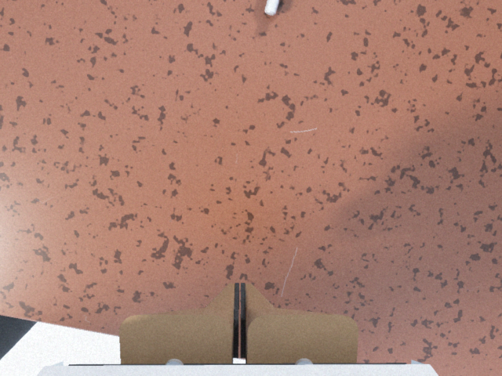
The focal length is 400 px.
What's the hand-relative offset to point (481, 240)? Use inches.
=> 5.2 inches to the right, 0.3 inches up, 2.0 inches forward.
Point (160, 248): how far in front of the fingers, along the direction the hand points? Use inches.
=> 1.9 inches.
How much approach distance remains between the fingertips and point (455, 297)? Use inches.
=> 2.0 inches.
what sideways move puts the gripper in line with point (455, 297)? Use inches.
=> 4.7 inches to the right.
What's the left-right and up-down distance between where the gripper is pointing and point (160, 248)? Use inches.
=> 1.7 inches to the left, 0.2 inches up.
